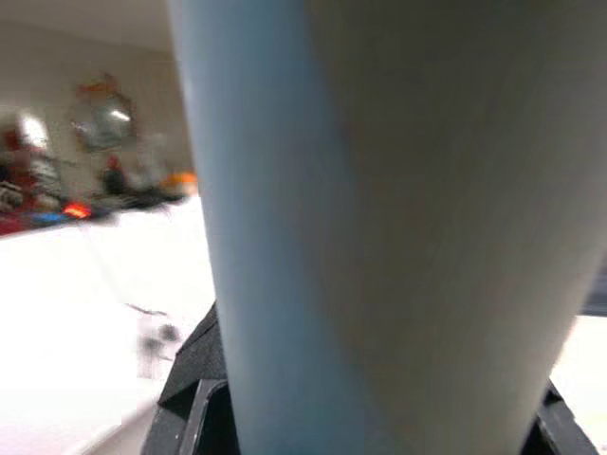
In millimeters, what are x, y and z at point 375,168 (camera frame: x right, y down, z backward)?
(8, -6, -42)

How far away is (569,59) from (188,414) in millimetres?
73

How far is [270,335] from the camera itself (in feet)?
0.177

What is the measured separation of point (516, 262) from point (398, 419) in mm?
28

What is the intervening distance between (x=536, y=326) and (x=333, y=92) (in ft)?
0.135

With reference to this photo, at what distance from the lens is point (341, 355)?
5.2 centimetres

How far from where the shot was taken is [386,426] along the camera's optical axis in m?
0.055

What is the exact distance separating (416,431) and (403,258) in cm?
2.9

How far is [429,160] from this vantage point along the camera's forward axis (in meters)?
0.041

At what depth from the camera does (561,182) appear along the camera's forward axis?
0.043 metres

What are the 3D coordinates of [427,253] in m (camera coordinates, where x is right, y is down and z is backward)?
(0.015, 0.004, -0.045)

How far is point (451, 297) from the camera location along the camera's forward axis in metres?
0.047

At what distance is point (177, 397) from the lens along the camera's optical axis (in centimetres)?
6.8

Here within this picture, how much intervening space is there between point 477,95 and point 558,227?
20mm

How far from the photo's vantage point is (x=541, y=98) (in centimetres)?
3.9

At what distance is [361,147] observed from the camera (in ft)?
0.135

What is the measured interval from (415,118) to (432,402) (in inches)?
1.54

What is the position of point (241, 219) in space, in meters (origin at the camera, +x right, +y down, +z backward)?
(-0.008, 0.000, -0.049)
